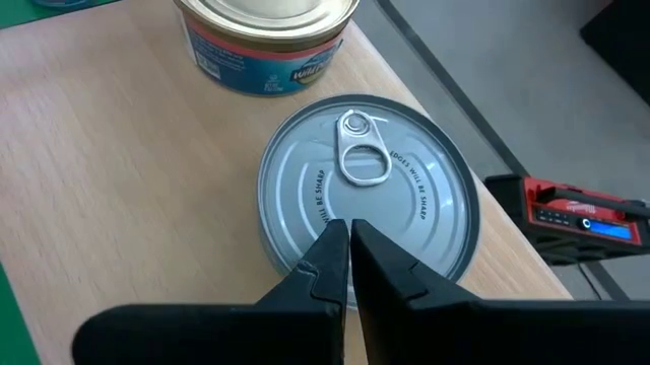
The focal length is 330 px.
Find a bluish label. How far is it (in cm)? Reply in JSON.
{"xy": [258, 74], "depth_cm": 14.5}
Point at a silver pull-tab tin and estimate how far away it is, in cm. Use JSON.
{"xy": [358, 131], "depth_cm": 13.9}
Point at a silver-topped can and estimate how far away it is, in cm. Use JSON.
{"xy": [362, 161], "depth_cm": 13.4}
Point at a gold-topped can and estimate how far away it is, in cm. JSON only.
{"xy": [262, 42], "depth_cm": 12.6}
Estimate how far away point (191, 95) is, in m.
0.156
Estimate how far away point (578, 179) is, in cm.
149.8
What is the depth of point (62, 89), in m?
0.145
